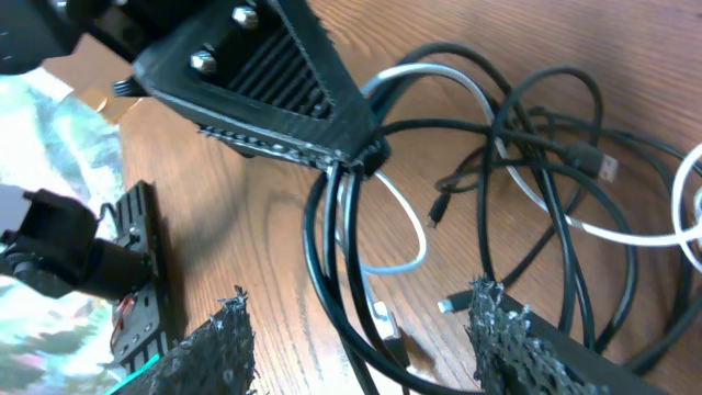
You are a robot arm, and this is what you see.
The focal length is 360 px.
From the camera's point of view, is the point at x=409, y=182 or the point at x=235, y=248 farther away?
[A] the point at x=235, y=248 [B] the point at x=409, y=182
[A] the point at x=235, y=248

please estimate depth for the point at x=265, y=340
[A] 34 cm [B] 21 cm
[A] 34 cm

Estimate the camera's range to the point at x=697, y=143.
[A] 25 cm [B] 49 cm [C] 96 cm [D] 189 cm
[A] 25 cm

How far back from the point at x=385, y=168 is the point at x=140, y=104 along the optical axis?
[A] 30 cm [B] 66 cm [C] 44 cm [D] 20 cm
[C] 44 cm

